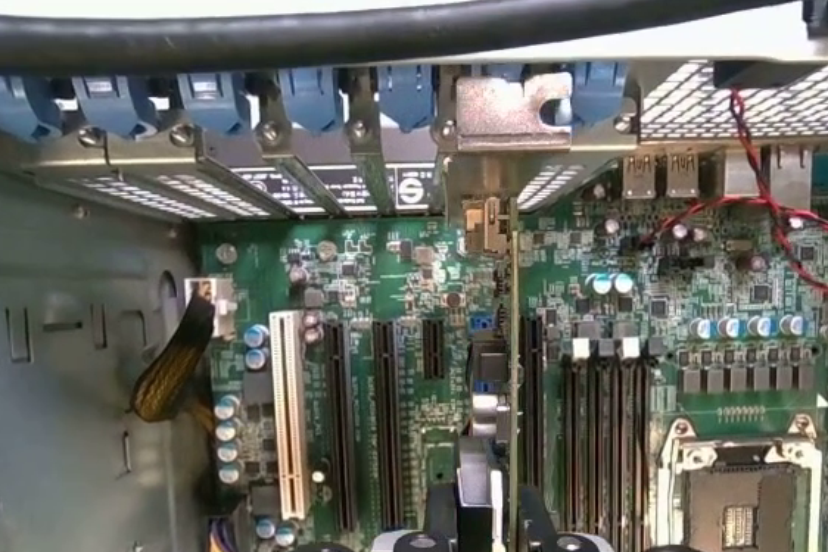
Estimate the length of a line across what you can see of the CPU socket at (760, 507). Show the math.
Actual span ≈ 7.7 cm
Edge pixels: (656, 507), (821, 507)
Span in the image = 821 - 656 = 165 px
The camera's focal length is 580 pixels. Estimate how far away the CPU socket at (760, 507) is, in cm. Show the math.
Depth = focal length * actual span / span in the image = 580 * 7.7 / 165 = 27.1 cm
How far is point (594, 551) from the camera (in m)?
0.108
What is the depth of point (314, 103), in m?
0.120
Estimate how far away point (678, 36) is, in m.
0.092
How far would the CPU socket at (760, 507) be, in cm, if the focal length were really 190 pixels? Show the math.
Depth = focal length * actual span / span in the image = 190 * 7.7 / 165 = 8.9 cm
